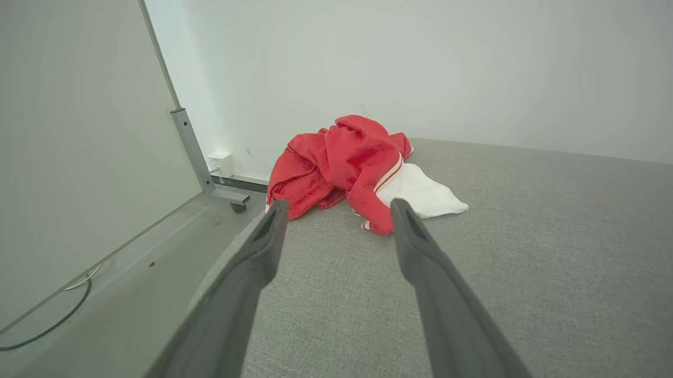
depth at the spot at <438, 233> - 288mm.
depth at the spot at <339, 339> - 222mm.
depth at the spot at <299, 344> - 225mm.
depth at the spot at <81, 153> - 580mm.
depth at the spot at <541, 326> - 202mm.
